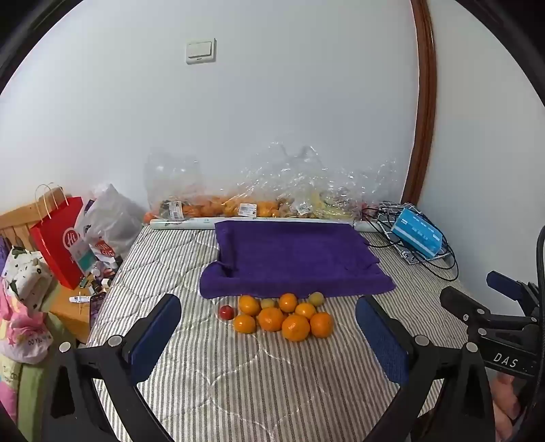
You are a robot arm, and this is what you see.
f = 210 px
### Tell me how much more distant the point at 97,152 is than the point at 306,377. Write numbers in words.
Two hundred sixty millimetres

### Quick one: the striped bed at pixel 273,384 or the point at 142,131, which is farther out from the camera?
The point at 142,131

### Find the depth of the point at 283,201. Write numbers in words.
Six hundred twenty-three millimetres

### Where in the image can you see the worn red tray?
No worn red tray visible

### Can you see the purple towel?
Yep

